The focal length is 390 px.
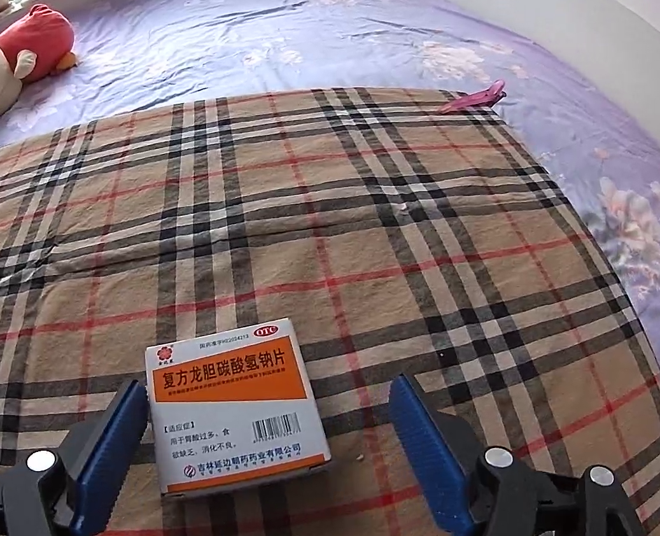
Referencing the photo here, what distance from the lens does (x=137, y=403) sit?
0.313 feet

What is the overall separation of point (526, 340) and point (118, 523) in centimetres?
16.4

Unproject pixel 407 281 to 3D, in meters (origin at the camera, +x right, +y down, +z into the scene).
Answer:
(0.032, 0.005, 0.160)

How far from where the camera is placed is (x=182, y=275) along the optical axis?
15.6cm

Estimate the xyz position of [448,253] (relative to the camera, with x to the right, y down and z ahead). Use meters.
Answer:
(0.054, -0.007, 0.171)

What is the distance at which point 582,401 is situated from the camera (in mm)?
128

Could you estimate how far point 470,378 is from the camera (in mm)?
134

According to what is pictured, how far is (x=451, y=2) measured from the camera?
1.12m

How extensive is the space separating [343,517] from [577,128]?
92.6cm

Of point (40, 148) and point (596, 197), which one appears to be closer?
point (40, 148)

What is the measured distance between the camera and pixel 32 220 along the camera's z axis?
0.18 meters

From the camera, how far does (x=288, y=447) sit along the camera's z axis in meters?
0.10

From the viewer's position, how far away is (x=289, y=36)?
35.36 inches

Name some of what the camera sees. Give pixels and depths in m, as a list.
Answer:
- pill box [238, 408]: 0.105 m

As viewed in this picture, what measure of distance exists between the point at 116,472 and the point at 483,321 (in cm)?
13.8

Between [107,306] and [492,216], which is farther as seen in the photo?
[492,216]

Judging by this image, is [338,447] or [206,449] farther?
[338,447]

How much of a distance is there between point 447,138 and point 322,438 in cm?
20.1
